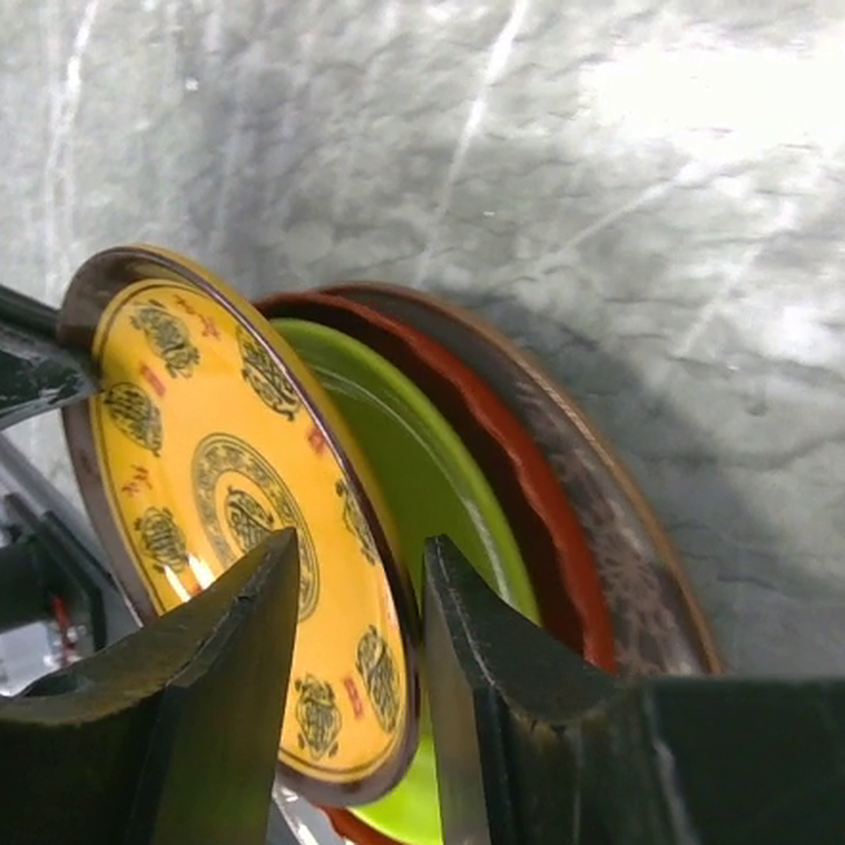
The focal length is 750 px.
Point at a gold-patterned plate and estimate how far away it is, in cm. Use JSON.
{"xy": [209, 444], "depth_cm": 20.3}
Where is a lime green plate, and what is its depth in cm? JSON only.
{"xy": [434, 488], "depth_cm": 15.8}
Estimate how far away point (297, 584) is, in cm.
15.3
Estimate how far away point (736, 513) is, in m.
0.148
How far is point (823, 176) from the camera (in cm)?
12.5
